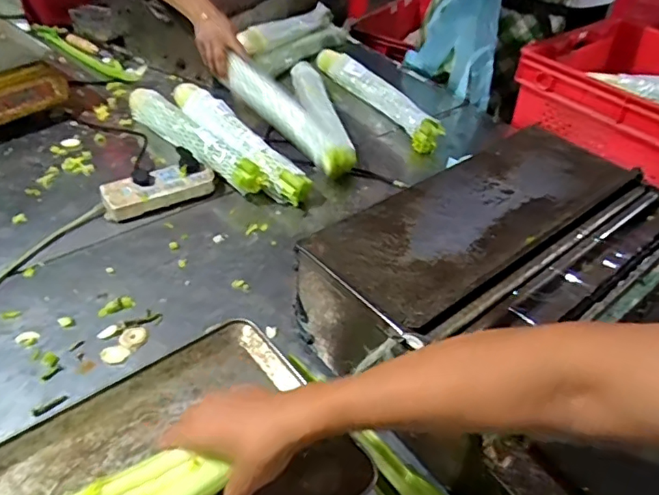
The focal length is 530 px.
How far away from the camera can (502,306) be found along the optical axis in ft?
1.833

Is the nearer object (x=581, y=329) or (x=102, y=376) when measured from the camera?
(x=581, y=329)

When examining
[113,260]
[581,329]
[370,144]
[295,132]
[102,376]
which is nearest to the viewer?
[581,329]

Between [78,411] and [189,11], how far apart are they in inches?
32.02

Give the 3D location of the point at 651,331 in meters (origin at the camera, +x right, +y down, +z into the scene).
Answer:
(0.193, 0.051, 0.318)

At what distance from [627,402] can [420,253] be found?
12.29 inches

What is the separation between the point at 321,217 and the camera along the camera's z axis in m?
0.903

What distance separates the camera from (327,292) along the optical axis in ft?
1.922

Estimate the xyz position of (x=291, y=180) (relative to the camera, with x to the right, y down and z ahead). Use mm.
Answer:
(-64, -112, 888)

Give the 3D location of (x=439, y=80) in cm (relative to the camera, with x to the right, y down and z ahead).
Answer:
(28.2, -42.6, 135.1)

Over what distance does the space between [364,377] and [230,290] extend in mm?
416

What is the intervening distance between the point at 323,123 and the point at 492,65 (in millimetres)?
418

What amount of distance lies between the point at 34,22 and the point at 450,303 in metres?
1.342

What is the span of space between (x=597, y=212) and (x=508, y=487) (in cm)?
37.5

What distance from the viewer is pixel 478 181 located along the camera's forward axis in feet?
2.336

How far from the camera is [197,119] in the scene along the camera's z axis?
1022 millimetres

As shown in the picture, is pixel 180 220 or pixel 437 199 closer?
pixel 437 199

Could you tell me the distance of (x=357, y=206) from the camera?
3.060 feet

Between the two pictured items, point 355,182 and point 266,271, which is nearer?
point 266,271

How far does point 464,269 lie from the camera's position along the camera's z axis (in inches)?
23.29

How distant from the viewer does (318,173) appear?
971mm

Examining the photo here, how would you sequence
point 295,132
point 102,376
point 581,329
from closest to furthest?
point 581,329 < point 102,376 < point 295,132

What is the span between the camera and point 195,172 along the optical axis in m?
0.907
